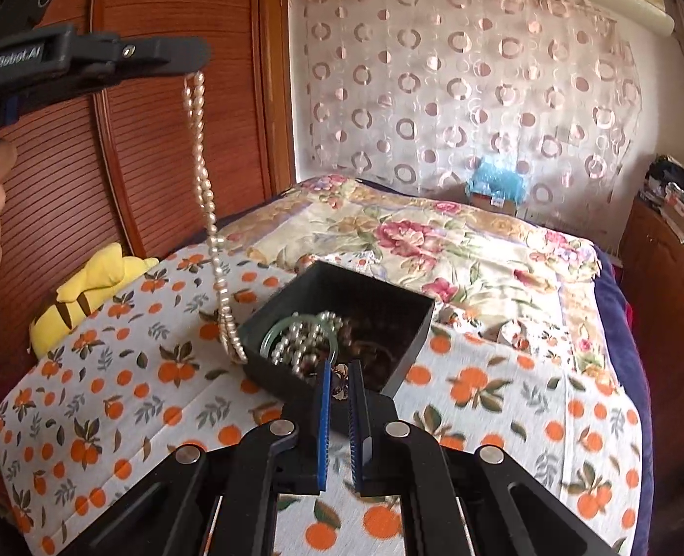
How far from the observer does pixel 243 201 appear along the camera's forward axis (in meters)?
1.24

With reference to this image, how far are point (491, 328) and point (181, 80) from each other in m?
1.20

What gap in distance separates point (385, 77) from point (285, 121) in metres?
0.81

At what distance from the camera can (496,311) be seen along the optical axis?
28.24 inches

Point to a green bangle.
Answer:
(274, 335)

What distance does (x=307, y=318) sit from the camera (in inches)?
10.63

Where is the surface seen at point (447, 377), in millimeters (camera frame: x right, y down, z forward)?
(96, 89, 252)

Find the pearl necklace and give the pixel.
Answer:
[200, 161]

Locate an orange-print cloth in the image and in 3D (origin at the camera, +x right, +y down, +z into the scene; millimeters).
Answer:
[512, 406], at (152, 111, 220)

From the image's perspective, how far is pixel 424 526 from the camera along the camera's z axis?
0.04 m

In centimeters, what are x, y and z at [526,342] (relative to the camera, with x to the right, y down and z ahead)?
(42.2, 14.3, 58.7)

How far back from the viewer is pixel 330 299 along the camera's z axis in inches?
12.23

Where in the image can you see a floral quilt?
(463, 249)

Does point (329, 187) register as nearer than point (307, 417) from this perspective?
No

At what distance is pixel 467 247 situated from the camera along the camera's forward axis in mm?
997

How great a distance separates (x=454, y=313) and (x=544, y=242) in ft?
2.27

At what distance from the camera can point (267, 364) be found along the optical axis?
0.21 m

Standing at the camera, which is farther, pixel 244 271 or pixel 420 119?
pixel 420 119

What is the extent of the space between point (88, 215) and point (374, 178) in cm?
180.8

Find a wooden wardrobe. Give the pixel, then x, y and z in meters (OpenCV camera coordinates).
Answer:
(144, 161), at (-0.617, -0.379, 0.755)

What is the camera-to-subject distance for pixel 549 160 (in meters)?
1.42

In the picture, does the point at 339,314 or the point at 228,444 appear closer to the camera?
the point at 228,444

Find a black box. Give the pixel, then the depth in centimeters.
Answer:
[390, 298], 27.5 centimeters
